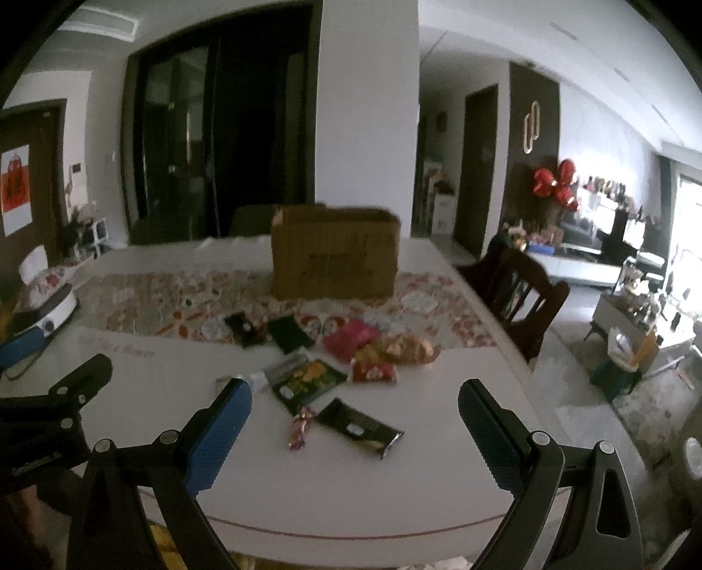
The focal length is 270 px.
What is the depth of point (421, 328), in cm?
44.0
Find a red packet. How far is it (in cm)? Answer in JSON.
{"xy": [354, 335], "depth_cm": 38.1}
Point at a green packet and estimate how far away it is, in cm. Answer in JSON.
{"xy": [315, 376], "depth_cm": 32.4}
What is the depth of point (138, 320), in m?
0.419
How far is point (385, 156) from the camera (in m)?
1.411
